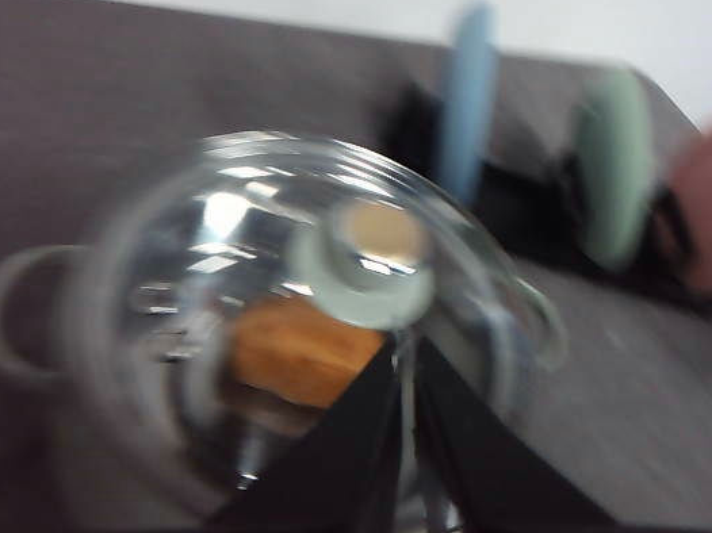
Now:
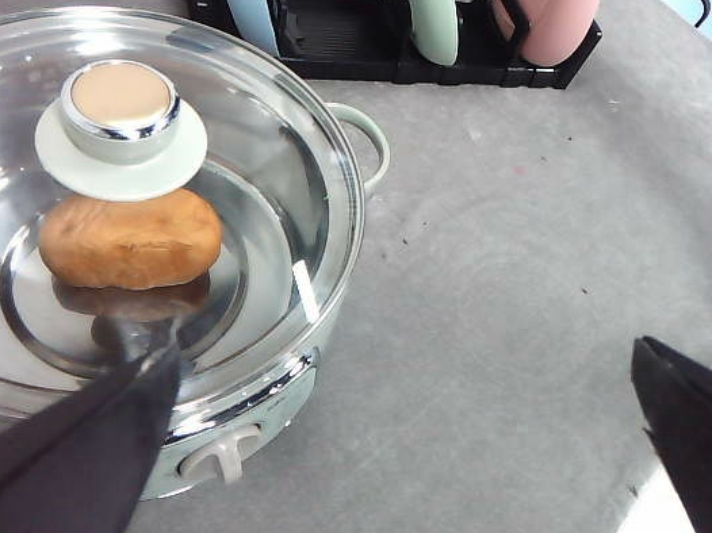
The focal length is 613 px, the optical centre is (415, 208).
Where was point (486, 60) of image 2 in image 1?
[640, 270]
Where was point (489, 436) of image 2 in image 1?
out of view
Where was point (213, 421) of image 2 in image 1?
out of view
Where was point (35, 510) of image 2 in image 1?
on the gripper
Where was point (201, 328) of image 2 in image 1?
hidden
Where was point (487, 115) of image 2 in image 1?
[628, 323]
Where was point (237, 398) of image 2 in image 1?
out of view
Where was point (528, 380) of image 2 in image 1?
out of view
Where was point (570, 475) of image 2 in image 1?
out of view
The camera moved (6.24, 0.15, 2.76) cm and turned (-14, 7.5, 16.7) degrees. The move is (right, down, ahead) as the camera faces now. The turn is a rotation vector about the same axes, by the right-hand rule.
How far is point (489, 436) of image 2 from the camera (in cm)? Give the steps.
Same point in image 1: out of view, so can't triangulate
Depth ≈ 43.2 cm
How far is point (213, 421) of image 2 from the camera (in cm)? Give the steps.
Same point in image 1: out of view, so can't triangulate
Depth ≈ 27.0 cm
